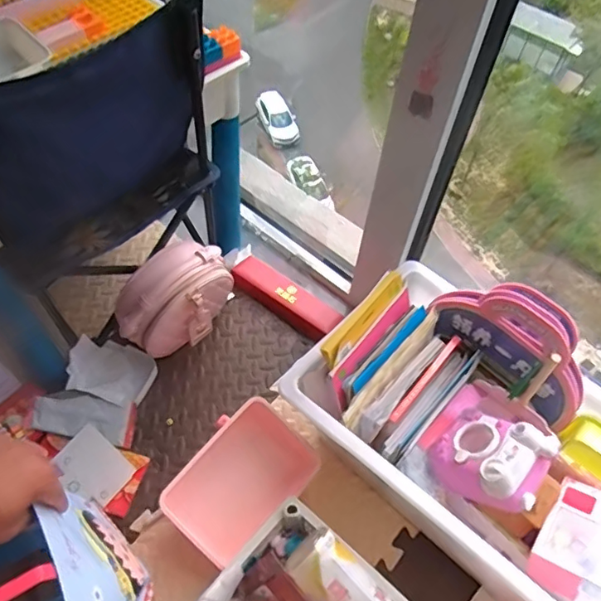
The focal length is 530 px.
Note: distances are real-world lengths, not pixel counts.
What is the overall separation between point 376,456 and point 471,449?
115 millimetres

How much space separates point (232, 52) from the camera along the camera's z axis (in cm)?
70.2

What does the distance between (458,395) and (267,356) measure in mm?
313

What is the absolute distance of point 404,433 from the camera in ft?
2.295

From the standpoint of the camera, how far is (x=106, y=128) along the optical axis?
568mm

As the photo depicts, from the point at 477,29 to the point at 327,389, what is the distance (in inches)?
16.81

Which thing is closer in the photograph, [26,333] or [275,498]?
[275,498]

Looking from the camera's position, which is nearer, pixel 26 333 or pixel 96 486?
pixel 96 486

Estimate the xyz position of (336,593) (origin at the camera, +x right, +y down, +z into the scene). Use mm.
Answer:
(40, 323, 591)

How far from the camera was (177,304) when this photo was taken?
763mm

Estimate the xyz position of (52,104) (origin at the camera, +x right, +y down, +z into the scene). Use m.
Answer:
(-0.233, -0.184, 0.494)

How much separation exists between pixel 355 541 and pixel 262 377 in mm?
281

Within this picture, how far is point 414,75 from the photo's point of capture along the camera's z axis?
587 millimetres

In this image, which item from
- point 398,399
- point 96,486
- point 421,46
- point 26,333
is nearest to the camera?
point 421,46

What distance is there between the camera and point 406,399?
2.267 ft

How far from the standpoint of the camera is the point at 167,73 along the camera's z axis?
584mm

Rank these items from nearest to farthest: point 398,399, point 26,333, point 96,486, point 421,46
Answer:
point 421,46
point 398,399
point 96,486
point 26,333

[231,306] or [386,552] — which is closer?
[386,552]

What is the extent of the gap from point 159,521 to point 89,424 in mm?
181

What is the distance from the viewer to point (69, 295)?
923 millimetres

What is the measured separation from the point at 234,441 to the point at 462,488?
0.296 m

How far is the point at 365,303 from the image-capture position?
0.706m

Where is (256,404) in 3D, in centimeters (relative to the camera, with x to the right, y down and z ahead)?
(-6.2, 14.6, 74.4)
